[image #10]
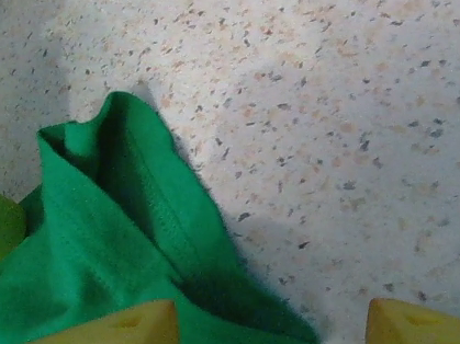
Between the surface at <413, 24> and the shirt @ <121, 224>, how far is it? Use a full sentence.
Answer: The actual distance between the shirt @ <121, 224> and the surface at <413, 24> is close to 0.118 m.
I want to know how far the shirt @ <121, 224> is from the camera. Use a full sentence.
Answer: The shirt @ <121, 224> is at a depth of 0.152 m.
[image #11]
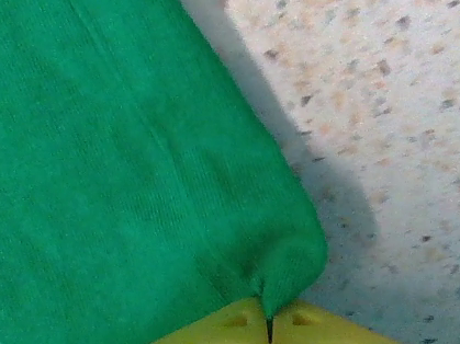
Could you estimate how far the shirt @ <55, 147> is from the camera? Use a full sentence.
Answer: In this image, the depth of the shirt @ <55, 147> is roughly 0.095 m.
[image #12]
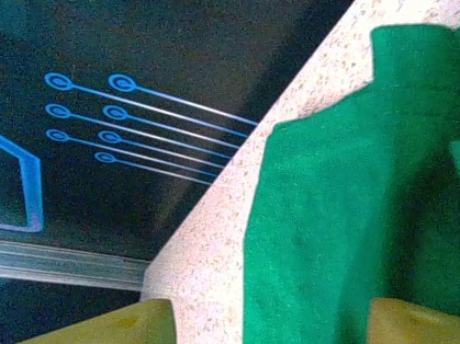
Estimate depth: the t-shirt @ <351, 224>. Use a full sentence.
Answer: From where the picture was taken, the t-shirt @ <351, 224> is about 0.135 m away.
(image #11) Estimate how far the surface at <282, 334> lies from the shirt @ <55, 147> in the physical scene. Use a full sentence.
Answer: The actual distance between the shirt @ <55, 147> and the surface at <282, 334> is close to 0.061 m.
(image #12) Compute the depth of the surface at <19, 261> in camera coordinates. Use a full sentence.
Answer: The camera sees the surface at <19, 261> at a depth of 0.619 m.
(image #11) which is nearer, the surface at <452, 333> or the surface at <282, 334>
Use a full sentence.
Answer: In the depth comparison of the surface at <452, 333> and the surface at <282, 334>, the closer one is the surface at <282, 334>.
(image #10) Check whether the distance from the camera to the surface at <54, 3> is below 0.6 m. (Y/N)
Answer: Y.
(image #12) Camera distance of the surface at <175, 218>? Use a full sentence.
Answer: Measured from the camera, the surface at <175, 218> is 0.489 m away.
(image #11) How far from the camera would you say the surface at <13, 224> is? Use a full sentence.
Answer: Looking through the camera, the surface at <13, 224> is about 0.097 m away.
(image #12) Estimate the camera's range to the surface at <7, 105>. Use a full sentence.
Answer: The distance from the camera to the surface at <7, 105> is 0.321 m.
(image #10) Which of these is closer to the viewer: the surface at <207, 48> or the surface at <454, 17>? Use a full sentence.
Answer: The surface at <207, 48> and the surface at <454, 17> differ in depth, and the closer of them is the surface at <454, 17>.
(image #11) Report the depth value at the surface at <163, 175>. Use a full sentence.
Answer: The surface at <163, 175> sits 0.095 m from the camera.
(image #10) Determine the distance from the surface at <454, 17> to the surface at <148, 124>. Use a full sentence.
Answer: The distance separating the surface at <454, 17> and the surface at <148, 124> is roughly 0.115 m.
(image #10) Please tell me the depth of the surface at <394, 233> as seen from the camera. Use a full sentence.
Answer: The picture puts the surface at <394, 233> at a depth of 0.117 m.
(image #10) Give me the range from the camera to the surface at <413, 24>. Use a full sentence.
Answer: The camera is separated from the surface at <413, 24> by 0.131 m.
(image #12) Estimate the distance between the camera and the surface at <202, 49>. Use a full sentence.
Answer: Relative to the camera, the surface at <202, 49> sits at a depth of 0.251 m.
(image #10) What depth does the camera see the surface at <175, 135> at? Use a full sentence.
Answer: Measured from the camera, the surface at <175, 135> is 0.173 m away.
